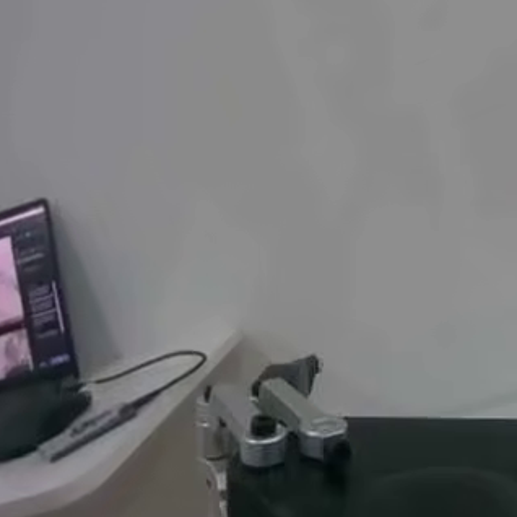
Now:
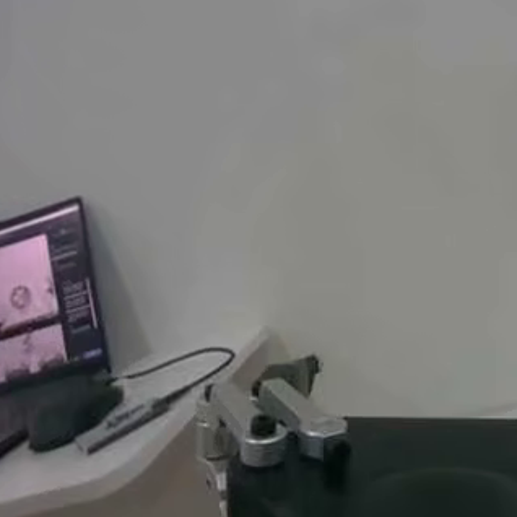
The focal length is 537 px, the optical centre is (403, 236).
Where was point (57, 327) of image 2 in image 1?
[22, 332]
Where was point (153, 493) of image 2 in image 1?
[125, 500]
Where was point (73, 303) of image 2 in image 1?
[39, 307]
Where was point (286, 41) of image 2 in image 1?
[256, 39]
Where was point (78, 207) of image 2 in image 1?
[44, 209]
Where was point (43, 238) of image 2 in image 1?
[6, 240]
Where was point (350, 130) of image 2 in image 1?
[322, 129]
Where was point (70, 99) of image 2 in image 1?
[34, 98]
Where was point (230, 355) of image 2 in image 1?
[201, 358]
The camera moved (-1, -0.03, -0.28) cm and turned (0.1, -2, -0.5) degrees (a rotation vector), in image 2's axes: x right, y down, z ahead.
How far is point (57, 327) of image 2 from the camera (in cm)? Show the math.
Match in image 1: (22, 332)
Lens distortion: too large to triangulate
Depth ≈ 76.2 cm
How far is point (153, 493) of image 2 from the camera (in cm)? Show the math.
Match in image 1: (125, 500)
Lens distortion: small
Without the rotation = (125, 500) rotated by (-0.1, 2, 0.5) degrees = (146, 494)
Parallax in x = 146 - 153 = -7 px, too small to triangulate
Depth ≈ 83.3 cm
